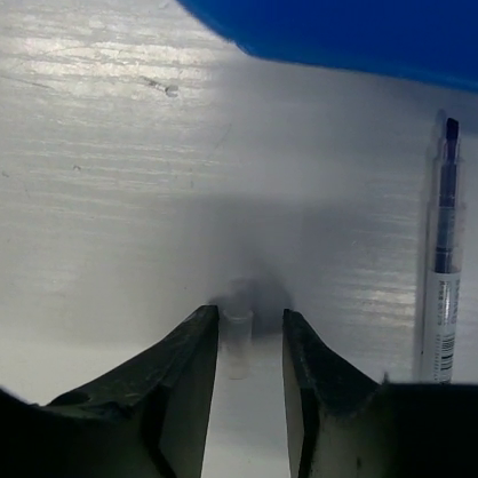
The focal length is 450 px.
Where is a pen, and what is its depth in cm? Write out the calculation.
Pixel: (444, 252)
Edge pixels: (426, 249), (461, 251)
Apparent size = √((461 − 426)² + (251 − 249)²) = 35 px
Real size ≈ 1.1 cm
Depth = focal length × real size ÷ apparent size = 450 × 1.1 ÷ 35 = 14.1 cm
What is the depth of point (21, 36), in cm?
11.9
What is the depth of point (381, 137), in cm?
13.1
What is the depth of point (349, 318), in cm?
15.1
